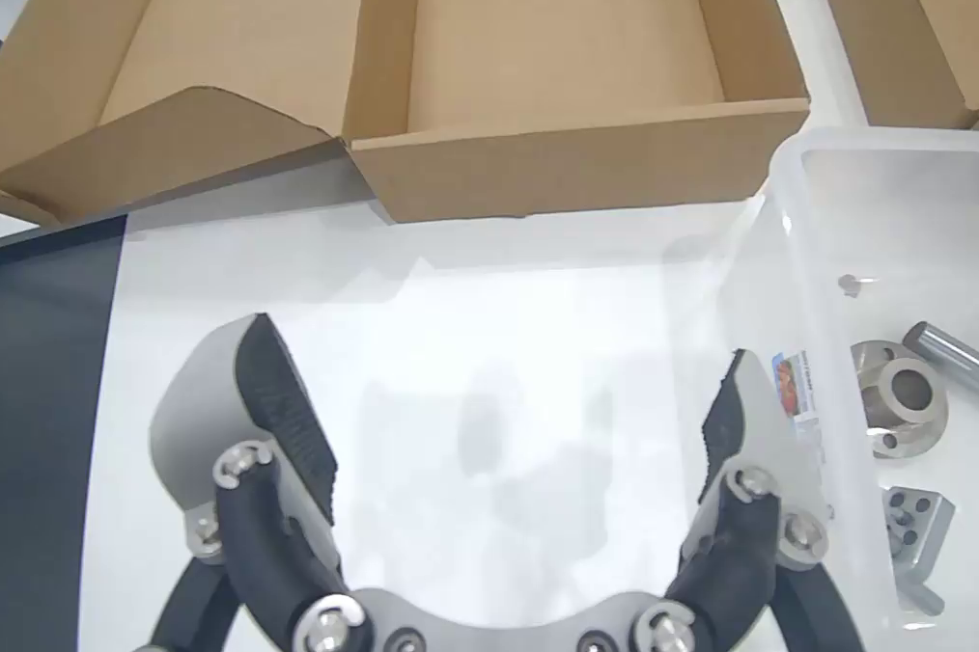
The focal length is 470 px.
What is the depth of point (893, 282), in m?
0.232
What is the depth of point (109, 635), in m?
0.219
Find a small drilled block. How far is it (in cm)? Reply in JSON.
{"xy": [916, 532], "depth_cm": 18.1}
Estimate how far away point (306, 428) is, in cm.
10.5
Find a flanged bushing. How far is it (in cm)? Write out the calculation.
Position in the image: (901, 397)
Edge pixels: (892, 341), (916, 455)
Size in pixels = √((916 − 892)² + (455 − 341)²) = 116 px
True size ≈ 5.4 cm
Depth = focal length × true size ÷ size in pixels = 470 × 5.4 ÷ 116 = 21.9 cm
